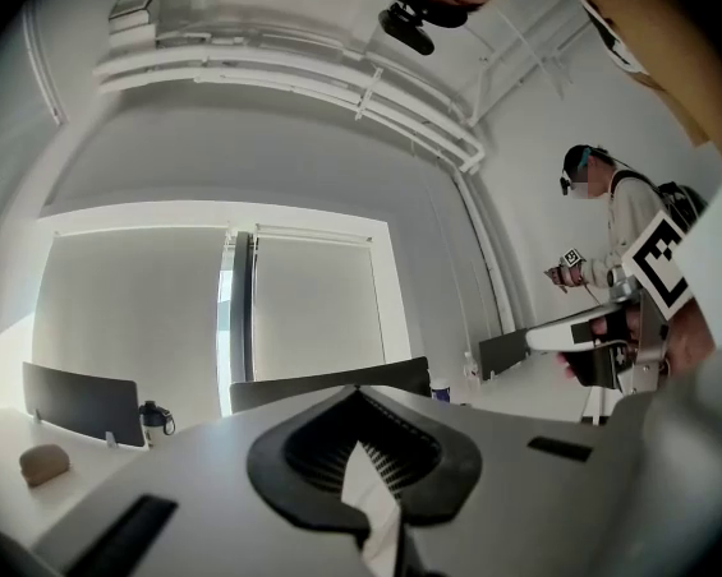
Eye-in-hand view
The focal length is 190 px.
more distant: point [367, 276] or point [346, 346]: point [367, 276]
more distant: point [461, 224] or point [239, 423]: point [461, 224]
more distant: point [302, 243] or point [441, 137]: point [441, 137]
